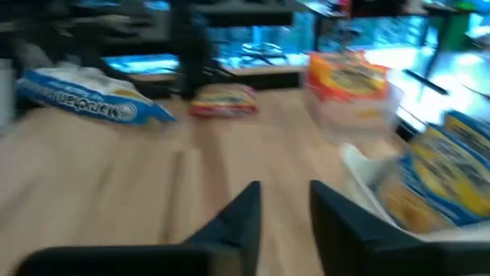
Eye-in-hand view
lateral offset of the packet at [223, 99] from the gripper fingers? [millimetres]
92 mm left.
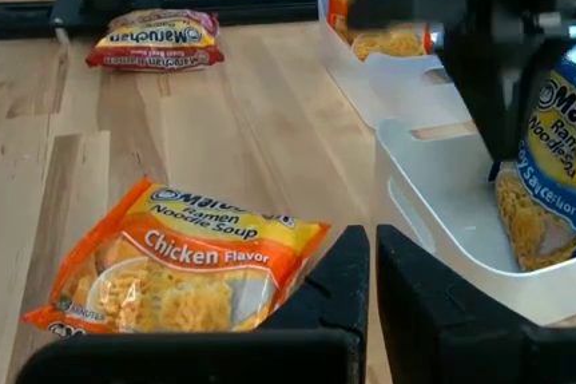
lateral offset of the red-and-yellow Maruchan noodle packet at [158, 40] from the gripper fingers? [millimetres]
199 mm left.
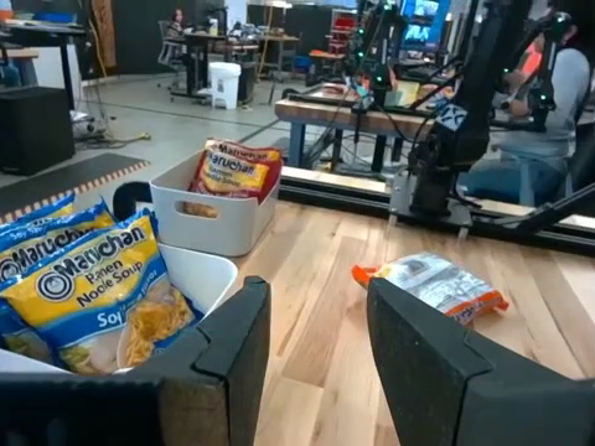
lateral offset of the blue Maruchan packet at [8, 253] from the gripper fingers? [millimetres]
203 mm left.
